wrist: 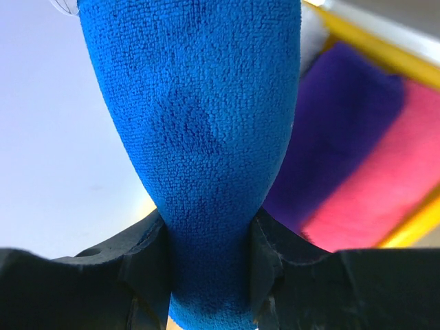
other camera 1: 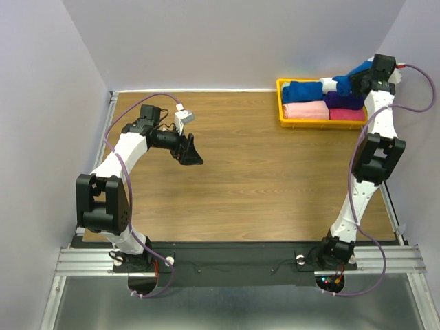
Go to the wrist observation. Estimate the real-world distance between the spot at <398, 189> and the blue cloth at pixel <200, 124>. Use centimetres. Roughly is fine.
The distance of the spot at <398, 189> from the blue cloth at pixel <200, 124> is about 20 cm.
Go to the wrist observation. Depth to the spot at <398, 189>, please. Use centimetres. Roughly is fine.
The spot at <398, 189> appears at a camera distance of 21 cm.
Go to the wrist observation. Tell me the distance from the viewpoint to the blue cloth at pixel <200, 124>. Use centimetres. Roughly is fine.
The distance between the lens and the blue cloth at pixel <200, 124> is 8 cm.
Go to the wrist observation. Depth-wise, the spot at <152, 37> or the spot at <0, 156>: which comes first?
The nearer to the camera, of the spot at <152, 37> and the spot at <0, 156>, is the spot at <152, 37>.
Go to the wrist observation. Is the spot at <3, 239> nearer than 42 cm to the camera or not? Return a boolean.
True
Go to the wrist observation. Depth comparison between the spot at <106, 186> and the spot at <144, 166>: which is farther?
Of the spot at <106, 186> and the spot at <144, 166>, the more remote from the camera is the spot at <106, 186>.
